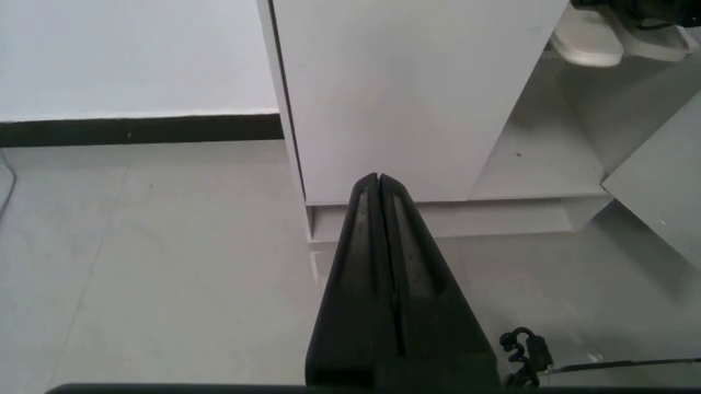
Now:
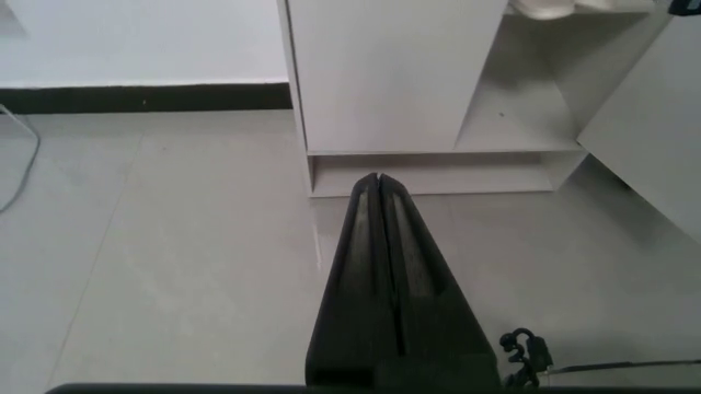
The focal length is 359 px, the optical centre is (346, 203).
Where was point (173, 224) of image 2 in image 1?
[158, 276]
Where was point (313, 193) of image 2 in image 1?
[313, 238]
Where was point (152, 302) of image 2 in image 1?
[133, 369]
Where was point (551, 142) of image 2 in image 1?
[575, 187]
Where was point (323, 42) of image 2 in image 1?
[322, 96]
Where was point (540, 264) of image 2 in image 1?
[562, 320]
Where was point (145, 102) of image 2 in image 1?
[130, 134]
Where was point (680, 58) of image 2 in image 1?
out of view
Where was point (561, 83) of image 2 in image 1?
[585, 119]
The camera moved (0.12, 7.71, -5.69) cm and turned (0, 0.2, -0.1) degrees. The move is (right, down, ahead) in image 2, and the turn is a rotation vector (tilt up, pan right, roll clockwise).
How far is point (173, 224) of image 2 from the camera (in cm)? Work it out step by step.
In image 1: (158, 276)
Lens distortion: small
Corrected for the turn = (158, 276) rotated by (0, -0.2, 0.1) degrees = (156, 276)
Shift in y = 276 - 224 = 52 px
Pixels from centre = 276 - 203 = 73 px
Depth = (focal length * move down - pixels from centre * move ahead) / shift = (359 * 7.71 - 73 * (-5.69)) / 52 = (2767.89 - (-415.37)) / 52 = 3183.26 / 52 = 61.2 cm
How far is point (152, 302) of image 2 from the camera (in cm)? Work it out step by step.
In image 1: (133, 369)
Lens distortion: small
Corrected for the turn = (133, 369) rotated by (0, -0.2, 0.1) degrees = (131, 369)
Shift in y = 369 - 302 = 67 px
Pixels from centre = 369 - 203 = 166 px
Depth = (focal length * move down - pixels from centre * move ahead) / shift = (359 * 7.71 - 166 * (-5.69)) / 67 = (2767.89 - (-944.54)) / 67 = 3712.43 / 67 = 55.4 cm
